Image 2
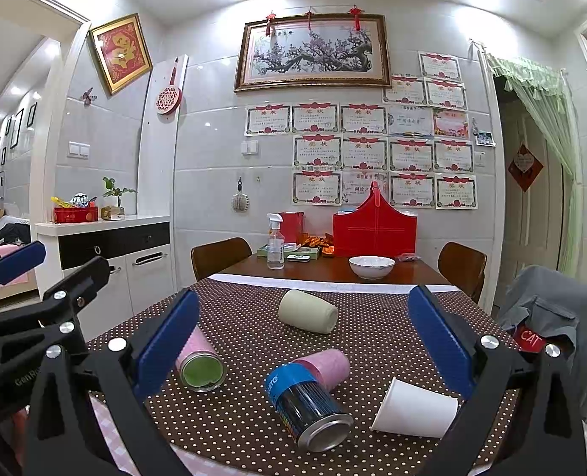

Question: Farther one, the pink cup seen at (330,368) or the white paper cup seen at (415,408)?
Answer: the pink cup

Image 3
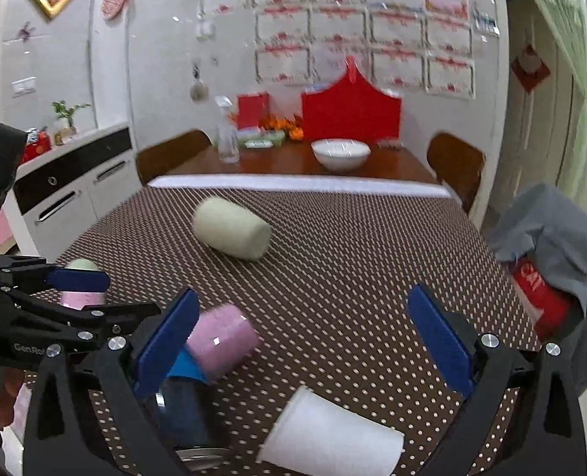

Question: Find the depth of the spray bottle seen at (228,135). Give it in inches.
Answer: 31 inches

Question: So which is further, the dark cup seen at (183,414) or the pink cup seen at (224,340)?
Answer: the pink cup

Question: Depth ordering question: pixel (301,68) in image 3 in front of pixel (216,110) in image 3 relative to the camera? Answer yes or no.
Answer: yes

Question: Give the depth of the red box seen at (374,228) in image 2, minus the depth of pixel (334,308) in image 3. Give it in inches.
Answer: 36 inches

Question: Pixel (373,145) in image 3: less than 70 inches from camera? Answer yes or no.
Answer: yes

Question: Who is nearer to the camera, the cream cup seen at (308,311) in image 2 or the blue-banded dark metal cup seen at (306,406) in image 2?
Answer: the blue-banded dark metal cup

